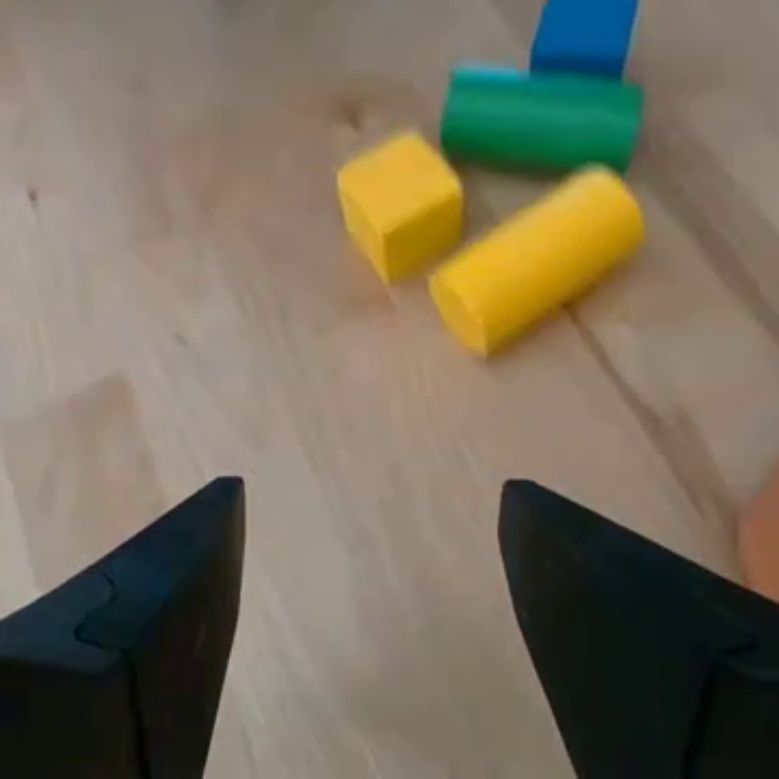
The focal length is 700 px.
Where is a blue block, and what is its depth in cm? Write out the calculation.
Pixel: (585, 31)
Opposite edges: (535, 38), (630, 38)
Span in pixels = 630 − 535 = 95 px
Real span ≈ 2.9 cm
Distance from the camera = focal length × real span / span in pixels = 700 × 2.9 / 95 = 21.4 cm
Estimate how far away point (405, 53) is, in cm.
27.5
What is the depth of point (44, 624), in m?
0.063
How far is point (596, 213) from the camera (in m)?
0.203
